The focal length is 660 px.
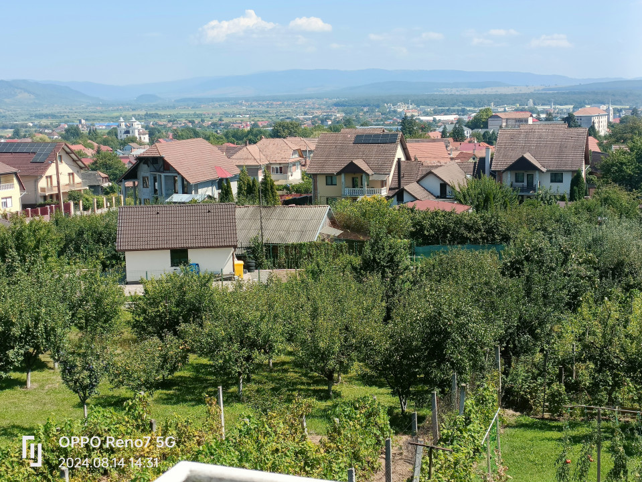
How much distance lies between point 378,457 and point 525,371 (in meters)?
5.76

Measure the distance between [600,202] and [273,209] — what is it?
21.2 m

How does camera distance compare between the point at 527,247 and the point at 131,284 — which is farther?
the point at 131,284

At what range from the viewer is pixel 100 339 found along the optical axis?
17.3m

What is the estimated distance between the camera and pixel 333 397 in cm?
1825

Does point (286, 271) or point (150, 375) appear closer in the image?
point (150, 375)

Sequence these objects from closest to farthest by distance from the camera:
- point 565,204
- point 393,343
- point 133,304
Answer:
1. point 393,343
2. point 133,304
3. point 565,204

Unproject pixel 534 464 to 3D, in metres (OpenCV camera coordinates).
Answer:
(4.27, 4.46, 13.22)

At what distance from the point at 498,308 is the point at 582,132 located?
137ft

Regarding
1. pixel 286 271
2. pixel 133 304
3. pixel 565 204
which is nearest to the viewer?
pixel 133 304

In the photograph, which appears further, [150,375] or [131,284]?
[131,284]

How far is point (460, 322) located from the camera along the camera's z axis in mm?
15461

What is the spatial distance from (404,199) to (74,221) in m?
24.7

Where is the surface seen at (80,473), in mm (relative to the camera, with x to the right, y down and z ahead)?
(-4173, 4040, 11492)

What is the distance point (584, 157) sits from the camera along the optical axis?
5350 cm

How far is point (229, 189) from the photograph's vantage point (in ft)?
157

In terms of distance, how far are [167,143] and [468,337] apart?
42.4 meters

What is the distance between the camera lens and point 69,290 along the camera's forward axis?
832 inches

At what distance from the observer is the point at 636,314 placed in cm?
1738

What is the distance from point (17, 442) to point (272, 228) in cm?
2490

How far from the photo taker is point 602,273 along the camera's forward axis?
24797 mm

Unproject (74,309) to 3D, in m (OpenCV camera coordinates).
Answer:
(-7.80, 2.17, 20.95)

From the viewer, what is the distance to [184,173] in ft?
166
